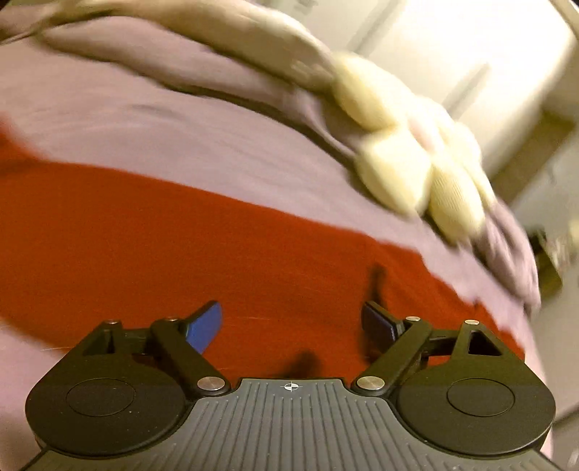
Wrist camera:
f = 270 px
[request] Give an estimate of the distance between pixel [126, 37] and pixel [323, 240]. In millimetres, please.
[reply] 512
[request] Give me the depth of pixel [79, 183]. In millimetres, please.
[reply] 166
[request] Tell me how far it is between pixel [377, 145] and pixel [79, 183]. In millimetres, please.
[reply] 462
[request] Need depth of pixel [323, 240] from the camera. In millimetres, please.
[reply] 269
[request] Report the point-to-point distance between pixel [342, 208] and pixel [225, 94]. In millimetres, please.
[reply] 314
